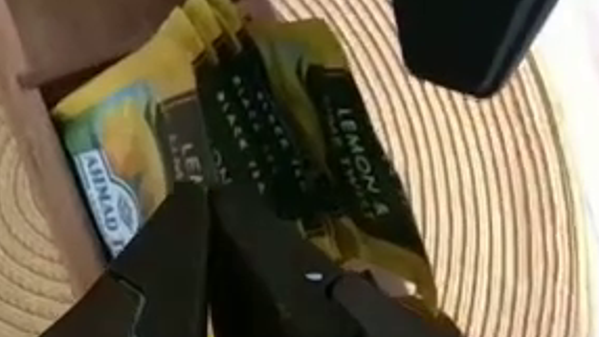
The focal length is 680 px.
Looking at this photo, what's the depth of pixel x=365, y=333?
Roughly 0.065 m from the viewpoint.

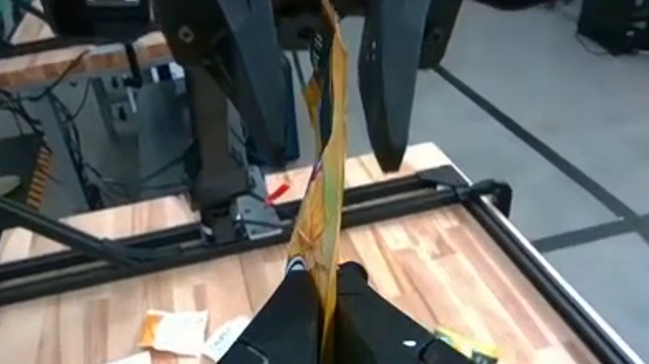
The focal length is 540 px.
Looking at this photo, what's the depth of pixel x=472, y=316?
Roughly 0.656 m from the viewpoint.

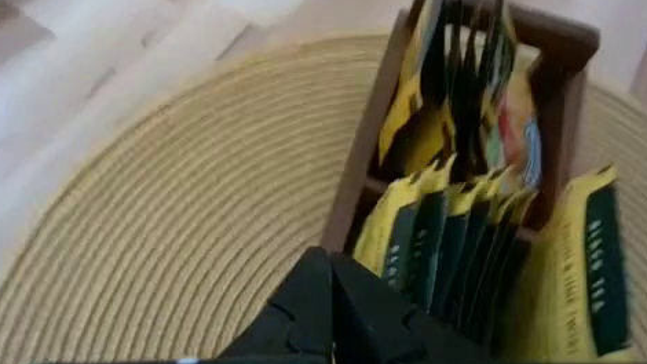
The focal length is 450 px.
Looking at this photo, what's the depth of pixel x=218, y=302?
Roughly 0.174 m from the viewpoint.

